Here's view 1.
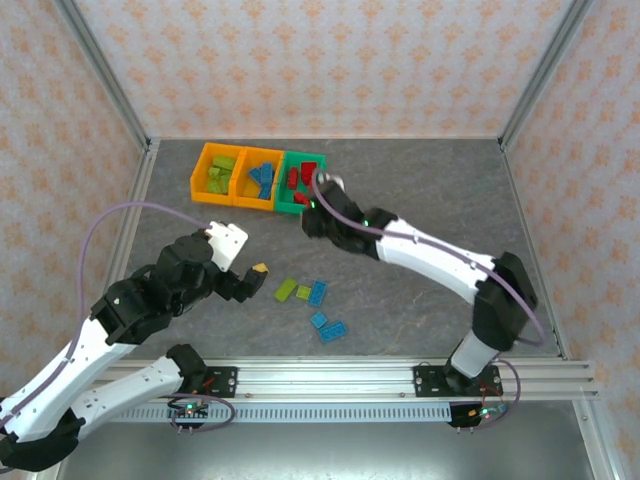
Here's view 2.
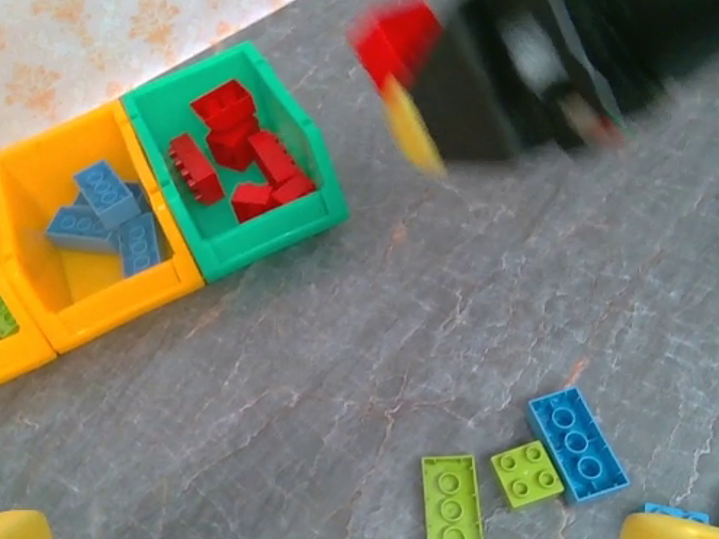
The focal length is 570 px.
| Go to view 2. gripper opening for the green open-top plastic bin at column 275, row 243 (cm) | 12 |
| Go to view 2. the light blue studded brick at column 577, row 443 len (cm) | 6 |
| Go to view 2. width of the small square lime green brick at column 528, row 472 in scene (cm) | 3 |
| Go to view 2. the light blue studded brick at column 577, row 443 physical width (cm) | 3 |
